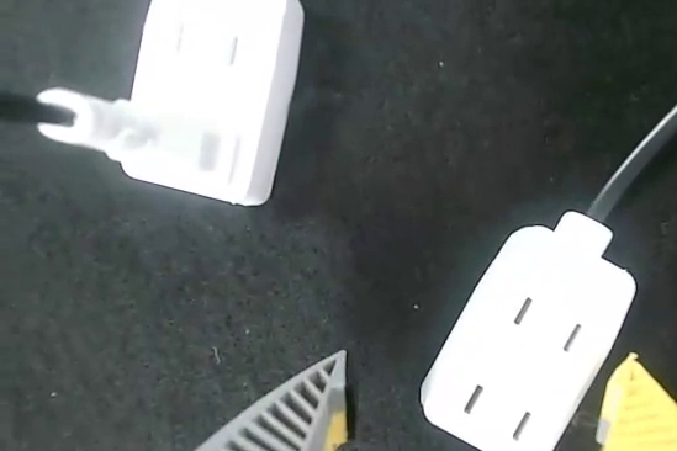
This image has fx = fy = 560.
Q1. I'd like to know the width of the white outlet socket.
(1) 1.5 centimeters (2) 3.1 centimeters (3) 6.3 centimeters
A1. (2) 3.1 centimeters

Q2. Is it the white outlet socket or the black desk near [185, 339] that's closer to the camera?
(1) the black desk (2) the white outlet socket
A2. (2) the white outlet socket

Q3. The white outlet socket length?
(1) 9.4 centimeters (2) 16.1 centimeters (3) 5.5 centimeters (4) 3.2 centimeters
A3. (3) 5.5 centimeters

